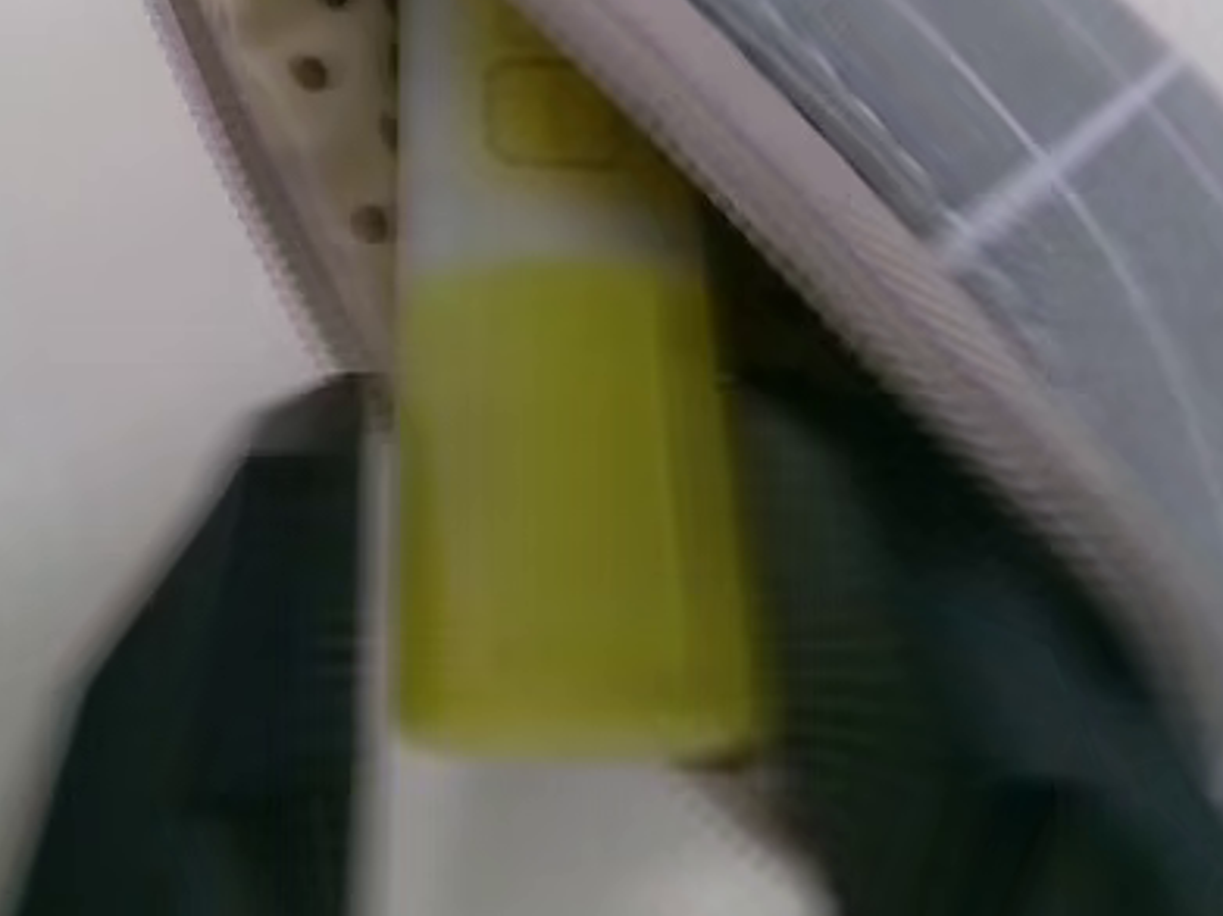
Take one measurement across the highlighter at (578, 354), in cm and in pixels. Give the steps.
Real span: about 2.4 cm
Opposite edges: (398, 354), (717, 354)
Apparent span = 717 - 398 = 319 px
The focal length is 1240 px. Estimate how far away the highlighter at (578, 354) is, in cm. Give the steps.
Depth = focal length * real span / apparent span = 1240 * 2.4 / 319 = 9.3 cm
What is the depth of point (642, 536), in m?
0.085
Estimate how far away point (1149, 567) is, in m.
0.065
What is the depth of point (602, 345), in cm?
9.2
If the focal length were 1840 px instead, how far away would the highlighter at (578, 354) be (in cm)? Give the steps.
Depth = focal length * real span / apparent span = 1840 * 2.4 / 319 = 13.8 cm
